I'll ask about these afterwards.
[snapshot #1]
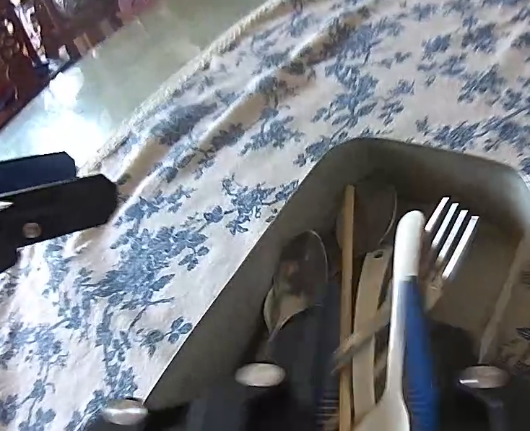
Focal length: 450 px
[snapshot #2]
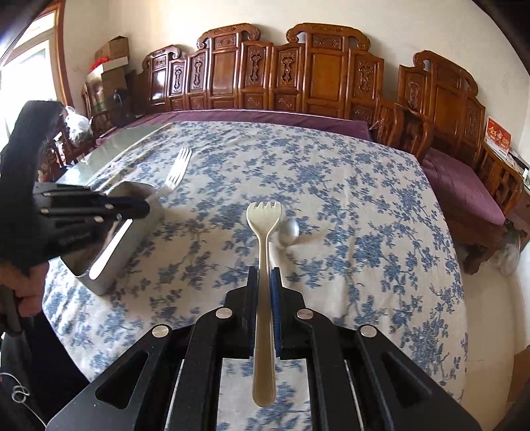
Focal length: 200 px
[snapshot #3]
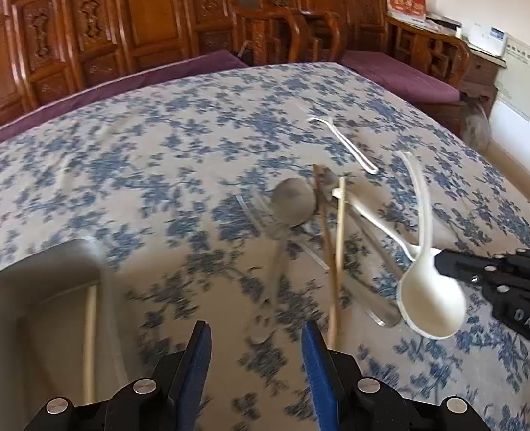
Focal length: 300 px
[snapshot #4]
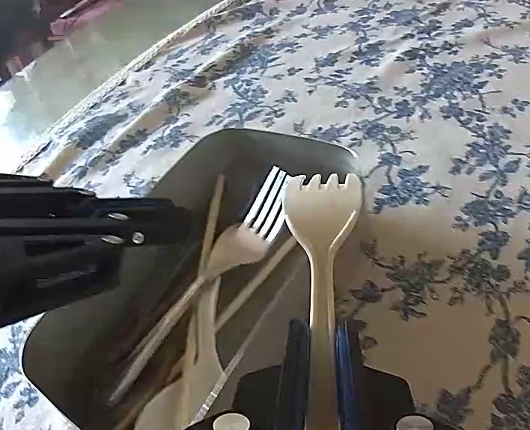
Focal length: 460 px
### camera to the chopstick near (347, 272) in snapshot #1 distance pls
23.8cm.

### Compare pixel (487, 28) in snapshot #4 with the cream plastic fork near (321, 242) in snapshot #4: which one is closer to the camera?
Looks like the cream plastic fork near (321, 242) in snapshot #4.

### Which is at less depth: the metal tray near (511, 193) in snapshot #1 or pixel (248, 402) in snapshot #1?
That's pixel (248, 402) in snapshot #1.

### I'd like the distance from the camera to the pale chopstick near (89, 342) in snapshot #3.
18.9cm from the camera.

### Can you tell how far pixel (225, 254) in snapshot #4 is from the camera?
Roughly 27.3cm.

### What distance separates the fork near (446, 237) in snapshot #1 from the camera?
Its depth is about 19.7cm.

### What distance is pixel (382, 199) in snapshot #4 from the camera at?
Maybe 30.7cm.

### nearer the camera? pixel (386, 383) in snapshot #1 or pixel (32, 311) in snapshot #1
Going with pixel (386, 383) in snapshot #1.

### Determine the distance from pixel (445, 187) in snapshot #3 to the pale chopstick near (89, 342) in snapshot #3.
About 42.2cm apart.

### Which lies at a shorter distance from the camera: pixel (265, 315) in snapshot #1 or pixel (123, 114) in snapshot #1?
Pixel (265, 315) in snapshot #1 is closer.

